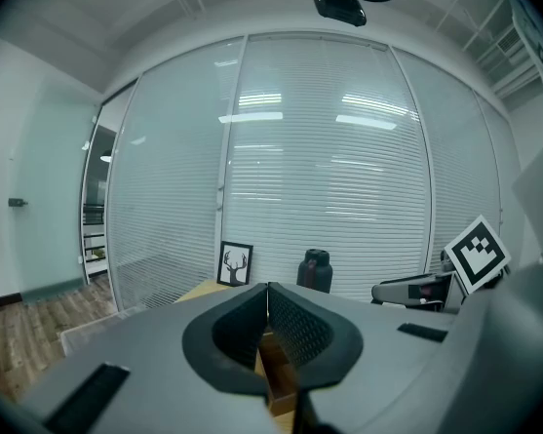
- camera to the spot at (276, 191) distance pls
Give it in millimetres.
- 643 millimetres.
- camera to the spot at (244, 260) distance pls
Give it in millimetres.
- 641 millimetres.
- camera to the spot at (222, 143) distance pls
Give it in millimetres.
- 655 millimetres.
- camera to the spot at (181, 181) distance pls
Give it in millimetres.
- 699 millimetres.
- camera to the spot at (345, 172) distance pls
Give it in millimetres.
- 598 millimetres.
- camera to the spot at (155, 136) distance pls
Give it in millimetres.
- 723 millimetres.
